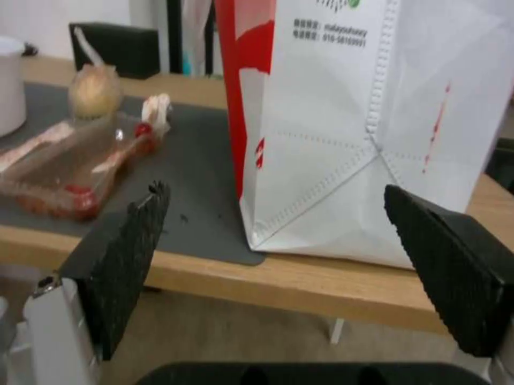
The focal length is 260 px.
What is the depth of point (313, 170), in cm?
24.1
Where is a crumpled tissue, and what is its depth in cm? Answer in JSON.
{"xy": [157, 109], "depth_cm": 46.3}
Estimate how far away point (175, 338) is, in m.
1.048
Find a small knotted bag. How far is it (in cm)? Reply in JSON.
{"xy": [95, 90], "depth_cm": 46.7}
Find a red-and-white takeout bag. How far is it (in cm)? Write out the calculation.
Pixel: (364, 129)
Opposite edges: (231, 134), (497, 134)
Size in the image = 497 - 231 = 266 px
True size ~ 24.2 cm
Depth = focal length * true size / size in the image = 260 * 24.2 / 266 = 23.7 cm
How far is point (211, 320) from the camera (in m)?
1.118
